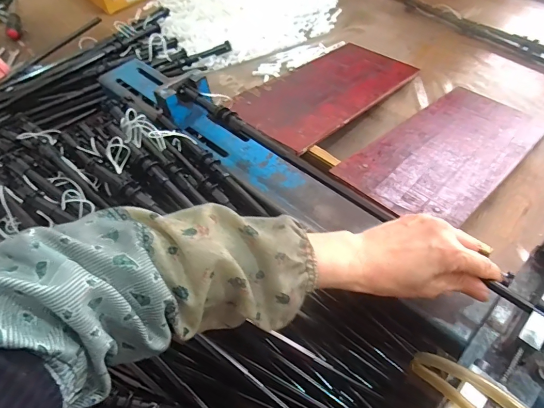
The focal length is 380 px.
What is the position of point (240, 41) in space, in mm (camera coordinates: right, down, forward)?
(-66, -347, 819)

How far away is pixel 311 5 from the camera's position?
2.958 ft

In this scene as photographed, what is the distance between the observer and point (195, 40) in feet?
2.86

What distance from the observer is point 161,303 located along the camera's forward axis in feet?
0.76

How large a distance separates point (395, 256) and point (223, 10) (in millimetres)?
770

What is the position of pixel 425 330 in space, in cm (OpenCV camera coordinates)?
(16.3, 13.5, 39.4)

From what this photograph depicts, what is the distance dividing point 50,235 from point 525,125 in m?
0.68

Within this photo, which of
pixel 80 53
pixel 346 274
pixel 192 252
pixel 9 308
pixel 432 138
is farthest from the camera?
pixel 80 53

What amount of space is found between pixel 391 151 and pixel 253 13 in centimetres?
53.2

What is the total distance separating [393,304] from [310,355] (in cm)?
10.9

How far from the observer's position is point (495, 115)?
0.62 meters

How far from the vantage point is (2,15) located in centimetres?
109.4

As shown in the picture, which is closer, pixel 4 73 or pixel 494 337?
pixel 494 337

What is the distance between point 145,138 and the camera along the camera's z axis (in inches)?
20.01

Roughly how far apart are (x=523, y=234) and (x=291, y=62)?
54.3 cm

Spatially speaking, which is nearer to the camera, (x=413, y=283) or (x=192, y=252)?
(x=192, y=252)

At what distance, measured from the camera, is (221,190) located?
493 millimetres

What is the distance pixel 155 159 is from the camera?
48.7 centimetres

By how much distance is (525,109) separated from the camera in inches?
25.06

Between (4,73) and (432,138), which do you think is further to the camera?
(4,73)

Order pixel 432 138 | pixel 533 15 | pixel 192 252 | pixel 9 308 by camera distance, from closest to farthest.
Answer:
pixel 9 308, pixel 192 252, pixel 432 138, pixel 533 15

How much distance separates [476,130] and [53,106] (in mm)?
746

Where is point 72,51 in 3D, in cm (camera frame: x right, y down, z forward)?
(-44.6, -34.2, 88.9)
